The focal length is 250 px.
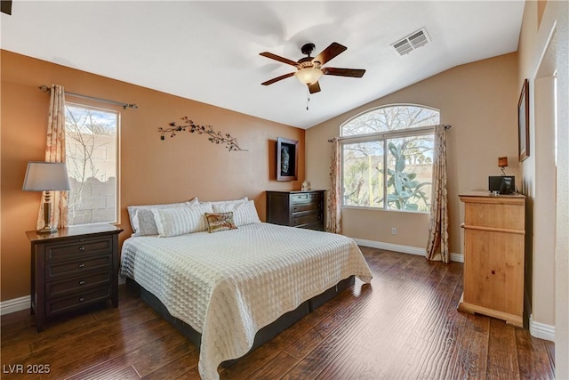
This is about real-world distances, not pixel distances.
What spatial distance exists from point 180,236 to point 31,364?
1516mm

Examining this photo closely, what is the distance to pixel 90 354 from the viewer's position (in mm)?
1896

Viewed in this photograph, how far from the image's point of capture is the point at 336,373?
1.72 metres

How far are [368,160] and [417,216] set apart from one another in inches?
54.7

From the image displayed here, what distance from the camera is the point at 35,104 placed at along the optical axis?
8.53ft

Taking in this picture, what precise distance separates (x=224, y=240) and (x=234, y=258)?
71 centimetres

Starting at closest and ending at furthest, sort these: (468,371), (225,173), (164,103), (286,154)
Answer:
(468,371) < (164,103) < (225,173) < (286,154)

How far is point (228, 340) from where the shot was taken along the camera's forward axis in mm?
1712

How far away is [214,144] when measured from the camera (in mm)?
4184

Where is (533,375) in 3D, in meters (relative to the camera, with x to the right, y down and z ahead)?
(1.64, 1.22, 1.68)

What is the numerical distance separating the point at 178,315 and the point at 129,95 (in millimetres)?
2741

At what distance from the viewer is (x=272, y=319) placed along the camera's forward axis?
2023 mm

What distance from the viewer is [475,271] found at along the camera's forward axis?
250cm

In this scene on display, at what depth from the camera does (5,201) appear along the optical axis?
2.45 metres

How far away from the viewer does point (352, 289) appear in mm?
3078

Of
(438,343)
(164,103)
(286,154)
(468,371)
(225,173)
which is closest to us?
(468,371)

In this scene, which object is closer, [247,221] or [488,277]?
[488,277]

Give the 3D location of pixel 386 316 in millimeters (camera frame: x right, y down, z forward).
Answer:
(979, 1214, 2451)

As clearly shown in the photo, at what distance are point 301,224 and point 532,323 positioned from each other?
3393mm

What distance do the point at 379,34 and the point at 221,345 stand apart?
3456 mm

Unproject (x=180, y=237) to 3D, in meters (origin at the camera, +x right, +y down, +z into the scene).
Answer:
(-1.22, 0.55, 2.98)

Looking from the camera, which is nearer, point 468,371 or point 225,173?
point 468,371
